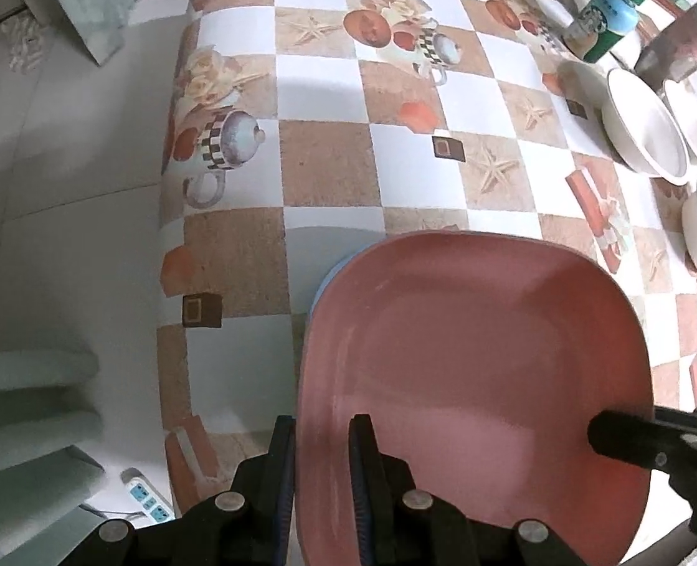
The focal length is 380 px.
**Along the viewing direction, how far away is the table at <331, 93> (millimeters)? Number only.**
248

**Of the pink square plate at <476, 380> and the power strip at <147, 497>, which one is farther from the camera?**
power strip

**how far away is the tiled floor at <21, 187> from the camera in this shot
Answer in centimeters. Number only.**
70.2

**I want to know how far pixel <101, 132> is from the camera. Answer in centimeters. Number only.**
75.7

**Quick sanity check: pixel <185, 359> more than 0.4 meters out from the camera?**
Nope.

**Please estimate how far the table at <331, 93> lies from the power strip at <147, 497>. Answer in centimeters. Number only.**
80.3

